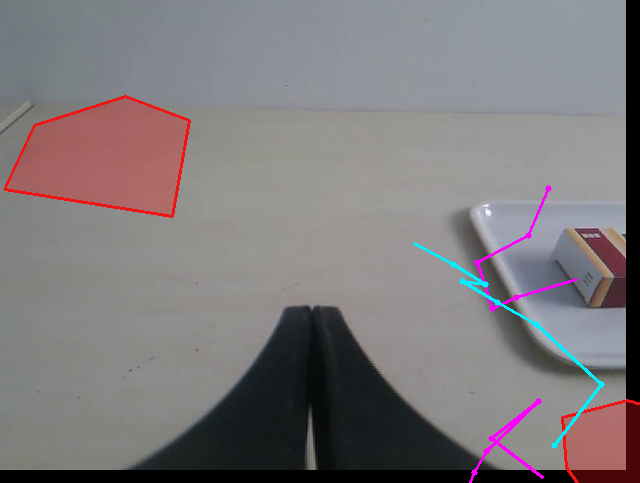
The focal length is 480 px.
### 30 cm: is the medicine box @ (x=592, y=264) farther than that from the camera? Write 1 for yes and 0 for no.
1

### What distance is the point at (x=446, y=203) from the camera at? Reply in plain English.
Close to 48.5 cm.

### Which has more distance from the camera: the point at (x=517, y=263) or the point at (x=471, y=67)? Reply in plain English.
The point at (x=471, y=67) is the more distant one.

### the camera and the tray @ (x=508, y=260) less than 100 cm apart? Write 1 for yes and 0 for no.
1

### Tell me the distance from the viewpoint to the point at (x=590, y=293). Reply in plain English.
It's roughly 36.1 cm from the lens.

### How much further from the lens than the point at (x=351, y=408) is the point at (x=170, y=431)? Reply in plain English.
Roughly 20.7 cm farther from the camera.

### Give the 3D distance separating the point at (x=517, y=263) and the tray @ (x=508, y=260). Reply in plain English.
Roughly 0.6 cm.

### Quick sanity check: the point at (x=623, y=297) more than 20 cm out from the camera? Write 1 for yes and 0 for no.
1

